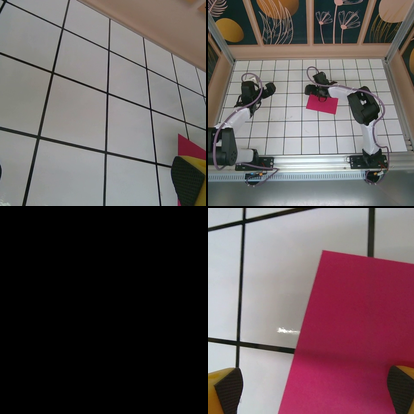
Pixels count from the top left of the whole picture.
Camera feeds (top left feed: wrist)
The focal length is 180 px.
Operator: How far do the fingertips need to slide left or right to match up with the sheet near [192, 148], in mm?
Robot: Around 203 mm right.
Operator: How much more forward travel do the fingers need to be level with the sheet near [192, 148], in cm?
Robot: About 19.0 cm.
